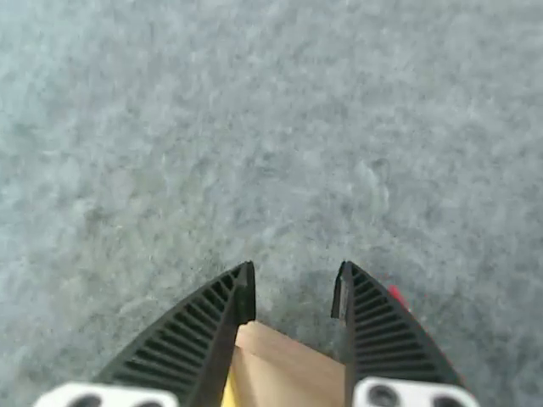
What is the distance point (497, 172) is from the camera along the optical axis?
0.494ft

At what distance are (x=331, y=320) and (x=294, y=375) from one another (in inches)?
0.89

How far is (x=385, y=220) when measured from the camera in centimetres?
14.9

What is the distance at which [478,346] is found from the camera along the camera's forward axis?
0.127 meters

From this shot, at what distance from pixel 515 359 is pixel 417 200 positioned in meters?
0.062

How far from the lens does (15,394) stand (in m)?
0.135

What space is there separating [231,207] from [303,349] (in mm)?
63

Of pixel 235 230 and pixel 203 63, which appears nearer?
pixel 235 230

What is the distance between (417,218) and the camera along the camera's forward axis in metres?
0.148

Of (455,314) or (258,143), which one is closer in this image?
(455,314)

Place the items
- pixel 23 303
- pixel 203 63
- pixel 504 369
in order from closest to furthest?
pixel 504 369
pixel 23 303
pixel 203 63

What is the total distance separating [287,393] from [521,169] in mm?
121

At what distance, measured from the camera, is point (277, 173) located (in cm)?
16.5

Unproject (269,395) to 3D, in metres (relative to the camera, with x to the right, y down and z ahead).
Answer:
(0.001, 0.064, 0.126)

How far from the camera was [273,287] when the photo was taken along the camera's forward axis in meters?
0.145

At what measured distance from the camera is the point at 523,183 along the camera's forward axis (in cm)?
14.7

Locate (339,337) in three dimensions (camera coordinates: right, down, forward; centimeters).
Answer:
(2.5, 4.8, 13.4)

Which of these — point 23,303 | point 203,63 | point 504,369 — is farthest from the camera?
point 203,63

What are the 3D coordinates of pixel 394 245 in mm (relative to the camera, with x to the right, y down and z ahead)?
(48, 17, 145)

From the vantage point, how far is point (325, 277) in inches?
5.66

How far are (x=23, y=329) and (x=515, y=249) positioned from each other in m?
0.185

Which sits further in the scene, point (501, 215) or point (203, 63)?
point (203, 63)
